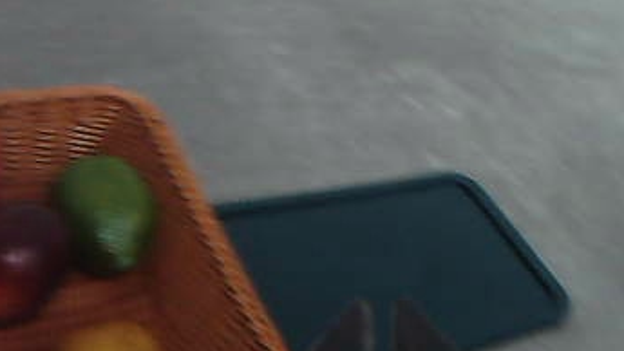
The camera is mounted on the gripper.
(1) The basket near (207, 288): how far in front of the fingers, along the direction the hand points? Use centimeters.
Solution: 29.3 centimeters forward.
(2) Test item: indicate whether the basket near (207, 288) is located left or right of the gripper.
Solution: Left!
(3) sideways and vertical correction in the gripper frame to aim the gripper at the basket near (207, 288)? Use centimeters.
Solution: 9.9 centimeters left / 17.4 centimeters down.
